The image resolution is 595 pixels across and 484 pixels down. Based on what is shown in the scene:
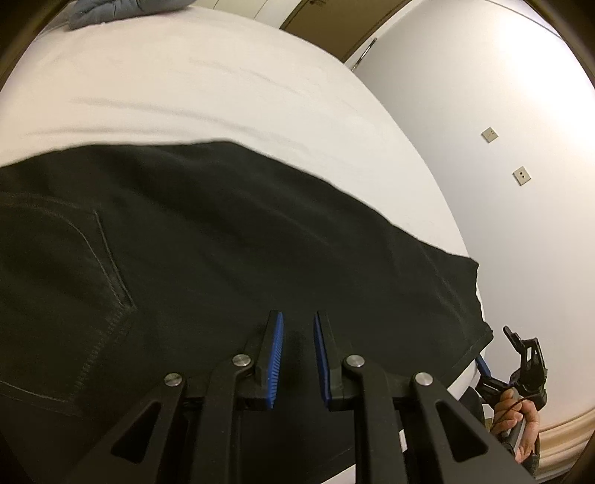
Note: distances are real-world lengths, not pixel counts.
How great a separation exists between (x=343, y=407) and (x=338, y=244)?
0.410 feet

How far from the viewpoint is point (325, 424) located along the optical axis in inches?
4.34

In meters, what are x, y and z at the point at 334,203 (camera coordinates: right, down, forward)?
(0.032, -0.043, 0.186)

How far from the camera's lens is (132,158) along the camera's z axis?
108mm

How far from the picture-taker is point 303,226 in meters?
0.160

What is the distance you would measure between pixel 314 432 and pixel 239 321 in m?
0.079

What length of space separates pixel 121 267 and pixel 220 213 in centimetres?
6.5

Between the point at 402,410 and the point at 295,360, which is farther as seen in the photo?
the point at 295,360

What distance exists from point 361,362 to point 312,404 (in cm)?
6.3

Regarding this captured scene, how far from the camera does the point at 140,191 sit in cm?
10.9

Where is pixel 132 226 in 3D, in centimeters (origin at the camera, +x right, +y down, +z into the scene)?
(-8.6, -1.6, 10.1)

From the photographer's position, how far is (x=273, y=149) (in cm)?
17.7

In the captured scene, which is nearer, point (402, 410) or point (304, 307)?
point (402, 410)

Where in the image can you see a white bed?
(208, 85)

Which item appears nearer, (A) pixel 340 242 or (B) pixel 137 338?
(B) pixel 137 338

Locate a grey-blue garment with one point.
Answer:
[123,9]

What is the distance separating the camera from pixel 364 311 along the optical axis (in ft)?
0.538

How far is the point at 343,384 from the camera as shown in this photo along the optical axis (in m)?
0.068

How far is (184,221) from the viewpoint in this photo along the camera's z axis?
0.121m
